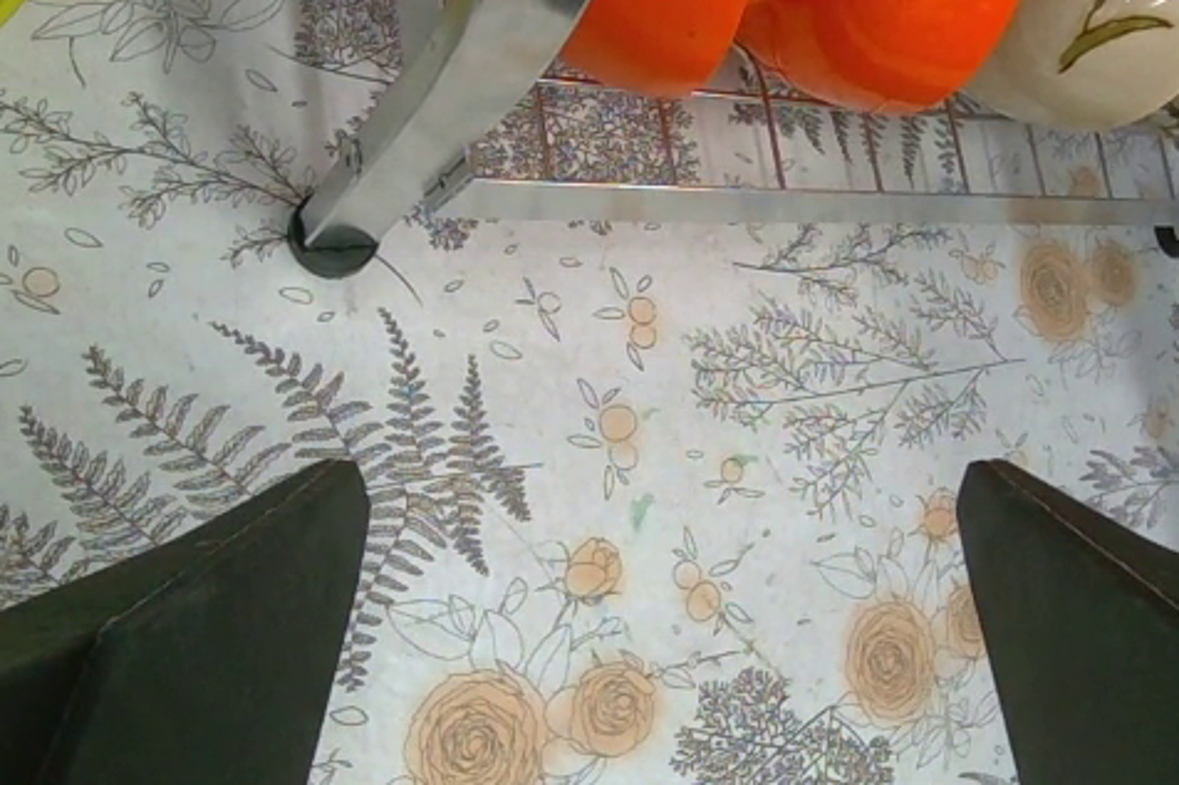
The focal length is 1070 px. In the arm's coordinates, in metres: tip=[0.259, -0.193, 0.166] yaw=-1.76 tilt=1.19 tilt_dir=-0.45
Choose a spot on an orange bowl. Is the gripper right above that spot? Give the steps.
Orange bowl: at (652, 38)
Where the gripper would land: (360, 528)
Offset right in the picture ≈ 0.030 m
Offset up in the picture ≈ 0.103 m
Picture right, in the arm's axes = (cos(yaw), sin(yaw)) = (cos(-1.76), sin(-1.76)) = (-0.188, -0.982)
Picture up, in the arm's axes = (-sin(yaw), cos(yaw)) = (0.982, -0.188)
Move = offset right × picture right + offset up × picture up = 0.030 × (-0.188, -0.982) + 0.103 × (0.982, -0.188) = (0.096, -0.049) m
Goal = tip + move = (0.259, -0.193) + (0.096, -0.049) = (0.355, -0.242) m
Length of the move = √(0.096² + (-0.049)²) = 0.108 m
Lined up (within 0.02 m)? 0.108 ≥ 0.02, so no
